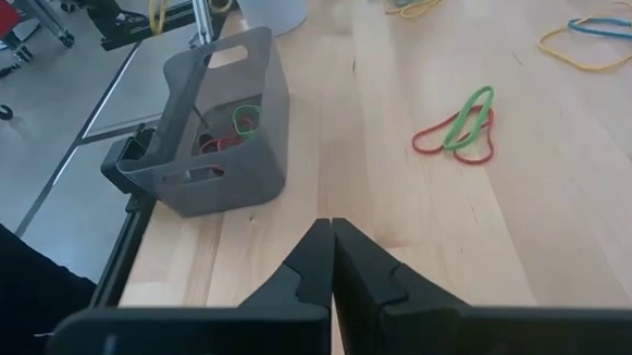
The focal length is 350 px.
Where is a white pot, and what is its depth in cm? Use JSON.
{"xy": [273, 3], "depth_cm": 50.9}
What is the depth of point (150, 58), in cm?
307.2
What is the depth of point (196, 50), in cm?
41.9
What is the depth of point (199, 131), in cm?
44.1
